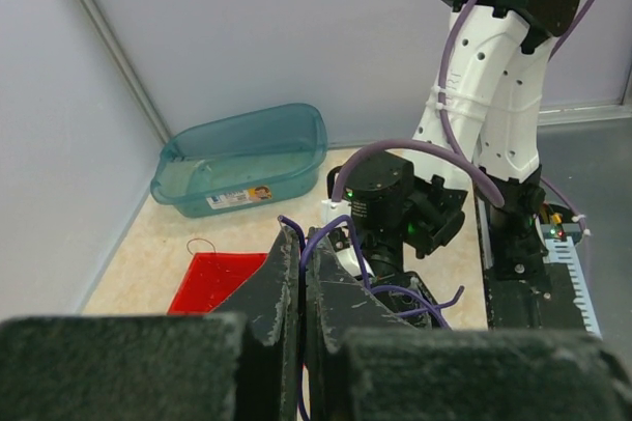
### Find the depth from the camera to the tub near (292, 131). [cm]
101.8 centimetres from the camera.

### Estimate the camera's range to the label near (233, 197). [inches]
34.4 inches.

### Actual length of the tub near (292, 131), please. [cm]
Probably 38.1 centimetres.

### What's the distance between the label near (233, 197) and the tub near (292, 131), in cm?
About 23.3 centimetres.

